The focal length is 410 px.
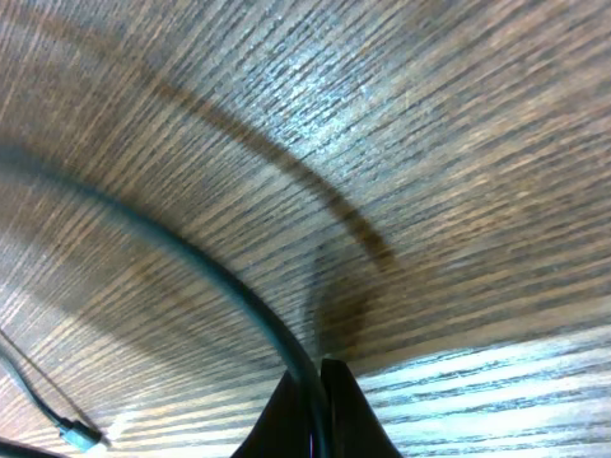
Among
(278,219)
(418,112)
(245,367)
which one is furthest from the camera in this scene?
(245,367)

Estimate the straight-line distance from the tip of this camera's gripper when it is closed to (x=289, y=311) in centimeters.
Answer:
1.7

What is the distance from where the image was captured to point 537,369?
0.246 feet

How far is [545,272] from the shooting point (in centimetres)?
6.5

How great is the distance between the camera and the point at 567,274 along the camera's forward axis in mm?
64

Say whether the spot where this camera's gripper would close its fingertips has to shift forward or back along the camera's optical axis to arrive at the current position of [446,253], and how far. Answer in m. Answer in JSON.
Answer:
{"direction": "back", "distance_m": 0.024}

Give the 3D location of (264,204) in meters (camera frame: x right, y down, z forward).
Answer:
(-0.008, -0.005, 0.083)

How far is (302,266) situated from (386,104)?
0.127 ft

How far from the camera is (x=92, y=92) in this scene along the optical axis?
8.7 centimetres

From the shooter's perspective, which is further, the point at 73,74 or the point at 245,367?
the point at 245,367

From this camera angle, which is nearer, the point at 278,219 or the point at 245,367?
the point at 278,219

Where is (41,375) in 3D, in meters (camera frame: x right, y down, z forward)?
(-0.123, 0.069, 0.195)

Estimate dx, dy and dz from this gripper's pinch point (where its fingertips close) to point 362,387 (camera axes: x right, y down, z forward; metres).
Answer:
(0.010, 0.004, 0.005)

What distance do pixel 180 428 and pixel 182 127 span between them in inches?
4.92

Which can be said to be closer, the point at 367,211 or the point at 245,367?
the point at 367,211

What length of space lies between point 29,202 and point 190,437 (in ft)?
0.33

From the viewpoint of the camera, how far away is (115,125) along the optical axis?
0.09 m

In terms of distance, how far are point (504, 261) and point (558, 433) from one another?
0.04 meters

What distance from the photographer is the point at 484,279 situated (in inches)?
2.77

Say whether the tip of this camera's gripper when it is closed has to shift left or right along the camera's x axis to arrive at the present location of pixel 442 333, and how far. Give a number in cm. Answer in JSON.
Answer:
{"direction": "right", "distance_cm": 2.4}

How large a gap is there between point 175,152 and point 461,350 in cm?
7.0

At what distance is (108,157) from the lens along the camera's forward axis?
0.10 m

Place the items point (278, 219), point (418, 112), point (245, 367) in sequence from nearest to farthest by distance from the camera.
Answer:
1. point (418, 112)
2. point (278, 219)
3. point (245, 367)

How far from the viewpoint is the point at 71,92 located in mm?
90

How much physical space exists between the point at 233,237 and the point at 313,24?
4.7 centimetres

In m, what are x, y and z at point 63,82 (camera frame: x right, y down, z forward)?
(-0.052, -0.032, 0.090)

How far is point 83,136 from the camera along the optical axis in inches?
3.76
